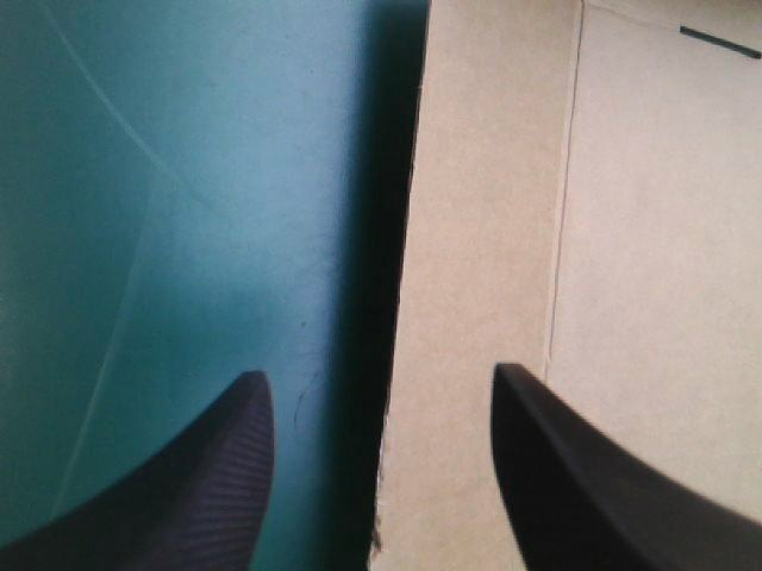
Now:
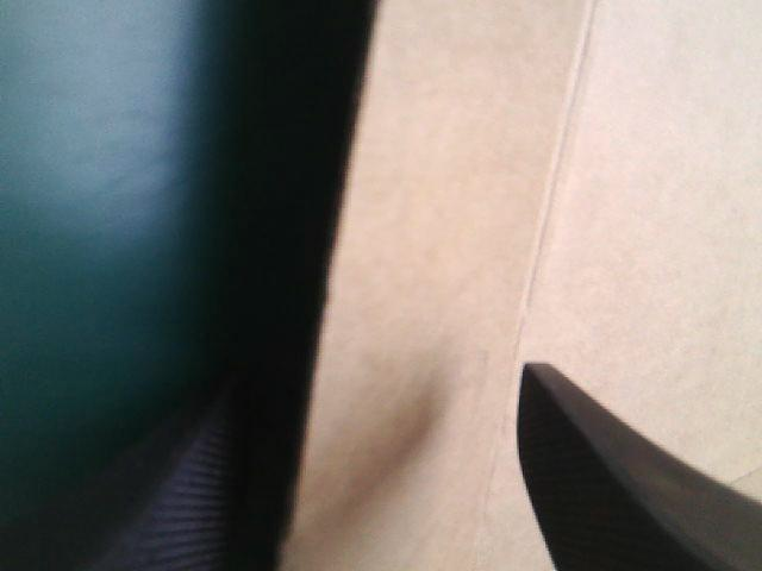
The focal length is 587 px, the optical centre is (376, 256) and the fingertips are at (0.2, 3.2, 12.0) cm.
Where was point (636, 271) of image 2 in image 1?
[644, 345]
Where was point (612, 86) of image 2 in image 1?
[592, 216]
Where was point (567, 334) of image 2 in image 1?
[588, 382]
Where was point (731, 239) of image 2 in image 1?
[741, 330]
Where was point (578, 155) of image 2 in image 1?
[573, 262]
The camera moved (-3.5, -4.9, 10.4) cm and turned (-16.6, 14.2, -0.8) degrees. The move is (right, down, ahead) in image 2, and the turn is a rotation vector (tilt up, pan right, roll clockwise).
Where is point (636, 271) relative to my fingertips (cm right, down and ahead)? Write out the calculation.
In image 1: (644, 345)
Lens distortion: small
Corrected for the turn = (644, 345) rotated by (16.6, -14.2, 0.8) degrees = (482, 175)
Disparity in x = 482 − 636 = -154 px
Pixels from centre = 482 − 376 = 106 px
Depth = (focal length × move right − pixels from centre × move ahead) / disparity = (587 × (-3.5) − 106 × 10.4) / (-154) = (-2054.5 − 1102.4) / (-154) = -3156.9 / (-154) = 20.5 cm
Right of the camera = (x − centre x) × depth / focal length = (636 − 376) × 20.5 / 587 = 9.1 cm
Down from the camera = (y − centre y) × depth / focal length = (271 − 256) × 20.5 / 587 = 0.5 cm
From the fingertips = (right, down, depth) − fingertips = (9.1, 0.5, 20.5) − (0.2, 3.2, 12.0) = (8.9, -2.7, 8.5) cm
Between the fingers? no
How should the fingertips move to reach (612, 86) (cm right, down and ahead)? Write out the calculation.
In image 1: (592, 216)
Lens distortion: small
Corrected for the turn = (592, 216) rotated by (16.6, -14.2, 0.8) degrees = (447, 46)
Disparity in x = 447 − 612 = -165 px
Pixels from centre = 447 − 376 = 71 px
Depth = (focal length × move right − pixels from centre × move ahead) / disparity = (587 × (-3.5) − 71 × 10.4) / (-165) = (-2054.5 − 738.4) / (-165) = -2792.9 / (-165) = 16.9 cm
Right of the camera = (x − centre x) × depth / focal length = (612 − 376) × 16.9 / 587 = 6.8 cm
Down from the camera = (y − centre y) × depth / focal length = (86 − 256) × 16.9 / 587 = -4.9 cm
From the fingertips = (right, down, depth) − fingertips = (6.8, -4.9, 16.9) − (0.2, 3.2, 12.0) = (6.6, -8.1, 4.9) cm
Between the fingers? no
